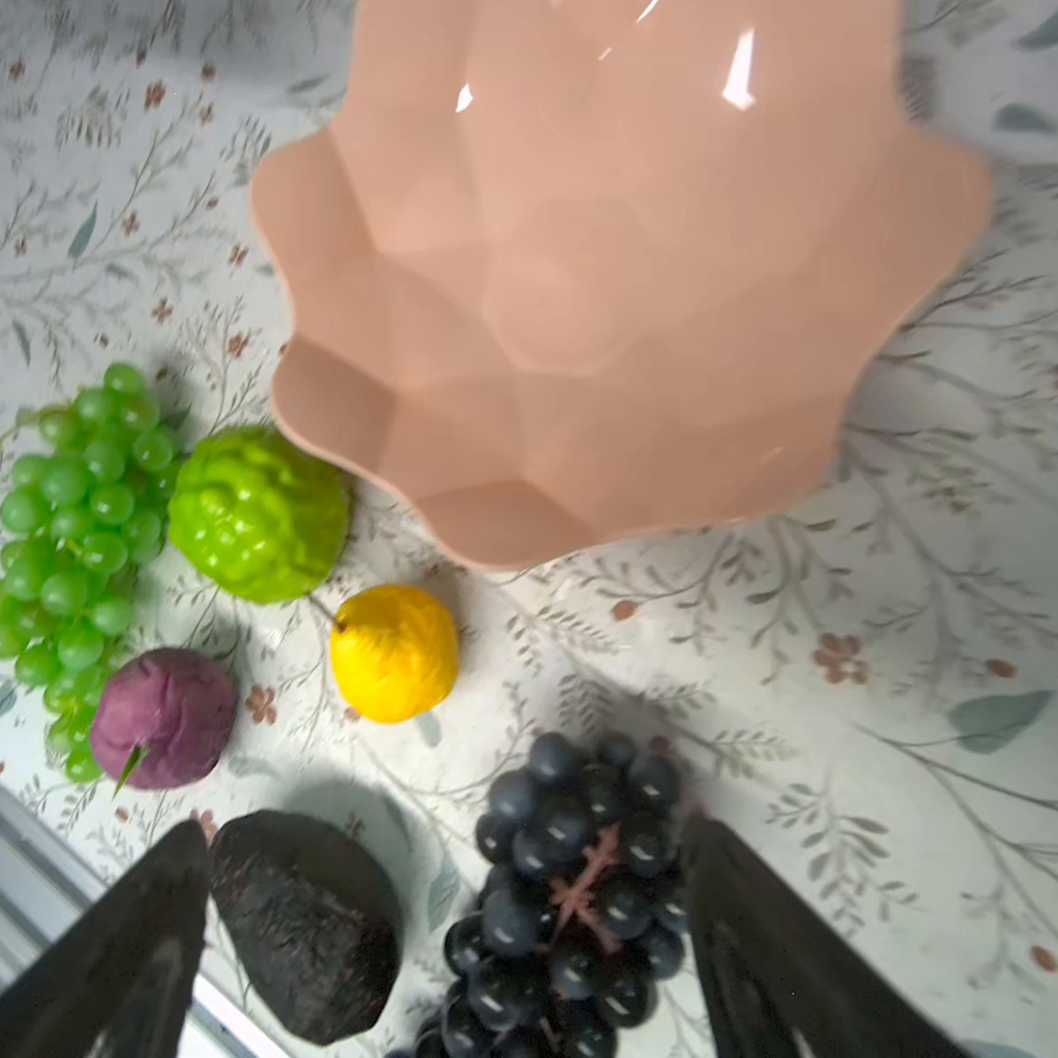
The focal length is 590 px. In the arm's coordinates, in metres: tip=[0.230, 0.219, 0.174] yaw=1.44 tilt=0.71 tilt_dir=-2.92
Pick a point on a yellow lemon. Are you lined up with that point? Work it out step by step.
Yellow lemon: pixel (391, 637)
Going straight down, the gripper lands at: (545, 733)
Error right in the picture ≈ -0.055 m
Error up in the picture ≈ 0.032 m
Picture right, in the arm's axes = (cos(yaw), sin(yaw)) = (cos(1.44), sin(1.44)) = (0.130, 0.991)
Picture up, in the arm's axes = (-sin(yaw), cos(yaw)) = (-0.991, 0.130)
Move = error right × picture right + error up × picture up = -0.055 × (0.130, 0.991) + 0.032 × (-0.991, 0.130) = (-0.039, -0.050) m
Target = tip + move = (0.230, 0.219) + (-0.039, -0.050) = (0.191, 0.169) m
Distance to move = √((-0.039)² + (-0.050)²) = 0.063 m
Lined up (within 0.02 m)? 0.063 ≥ 0.02, so no
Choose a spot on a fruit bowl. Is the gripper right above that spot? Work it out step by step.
Fruit bowl: pixel (608, 229)
Going straight down, the gripper lands at: (545, 733)
Error right in the picture ≈ 0.032 m
Error up in the picture ≈ 0.199 m
Picture right, in the arm's axes = (cos(yaw), sin(yaw)) = (cos(1.44), sin(1.44)) = (0.130, 0.991)
Picture up, in the arm's axes = (-sin(yaw), cos(yaw)) = (-0.991, 0.130)
Move = error right × picture right + error up × picture up = 0.032 × (0.130, 0.991) + 0.199 × (-0.991, 0.130) = (-0.193, 0.058) m
Target = tip + move = (0.230, 0.219) + (-0.193, 0.058) = (0.037, 0.277) m
Distance to move = √((-0.193)² + 0.058²) = 0.202 m
Lined up (within 0.02 m)? 0.202 ≥ 0.02, so no
